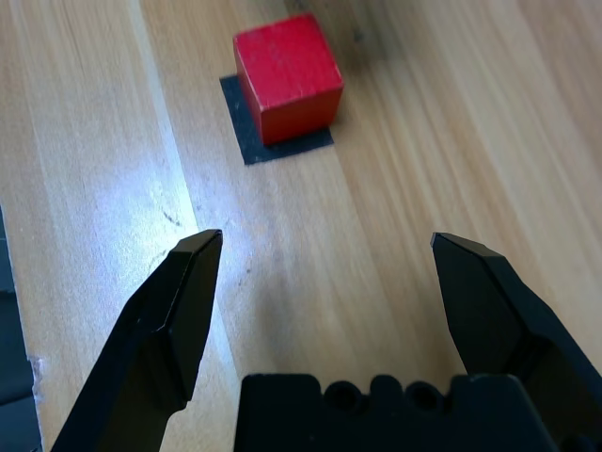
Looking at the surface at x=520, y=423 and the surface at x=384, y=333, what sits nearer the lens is the surface at x=520, y=423.
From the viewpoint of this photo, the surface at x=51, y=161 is 0.19 m away.
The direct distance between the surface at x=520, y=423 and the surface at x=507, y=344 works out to 0.03 m.
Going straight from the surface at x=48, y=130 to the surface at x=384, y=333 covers 0.20 m.
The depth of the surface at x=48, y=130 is 0.19 m.
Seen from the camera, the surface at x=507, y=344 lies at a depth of 0.09 m.
